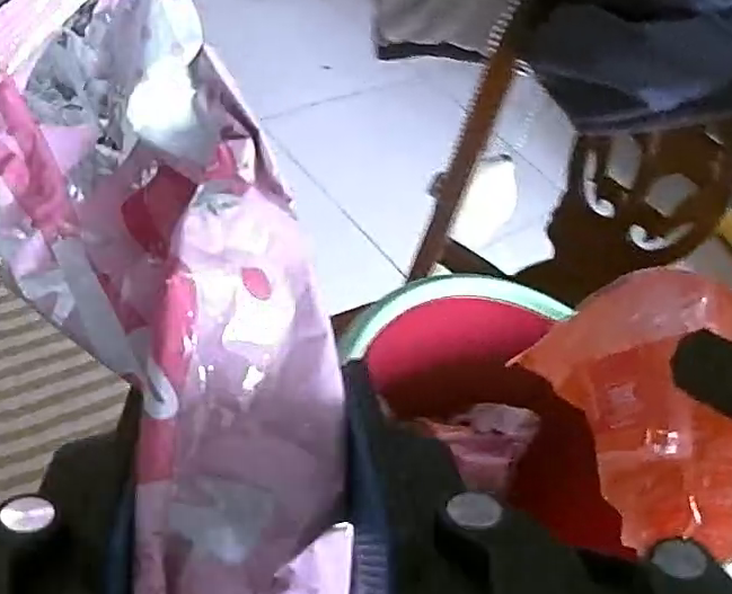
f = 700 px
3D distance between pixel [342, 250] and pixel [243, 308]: 135.9 cm
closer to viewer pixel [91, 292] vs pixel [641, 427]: pixel [91, 292]
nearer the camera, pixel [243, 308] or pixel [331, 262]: pixel [243, 308]
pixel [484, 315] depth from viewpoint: 49.4 cm
